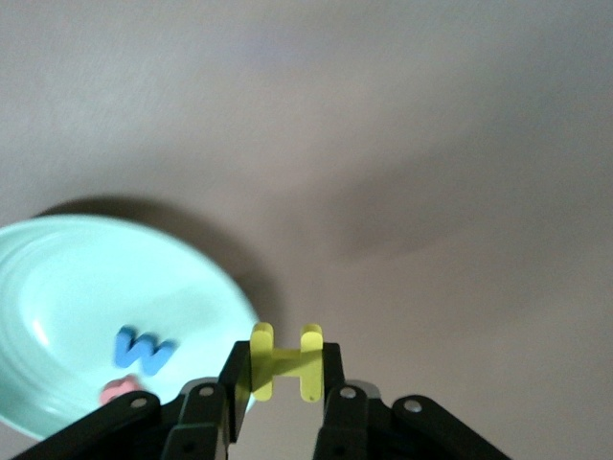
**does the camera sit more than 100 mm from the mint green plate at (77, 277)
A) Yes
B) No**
A

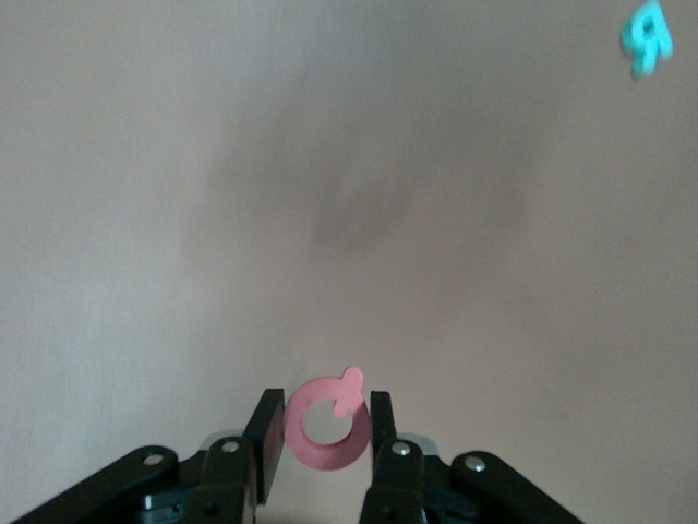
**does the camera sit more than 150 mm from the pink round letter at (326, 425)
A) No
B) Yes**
B

